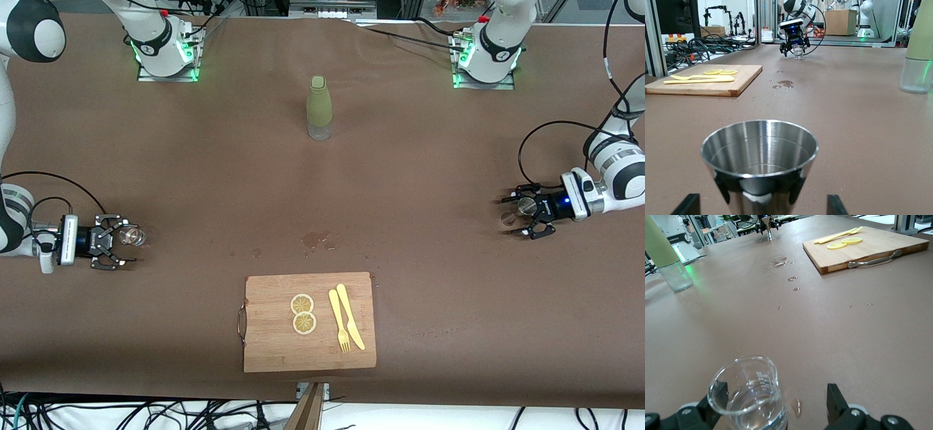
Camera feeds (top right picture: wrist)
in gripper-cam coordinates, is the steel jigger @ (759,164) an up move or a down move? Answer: Up.
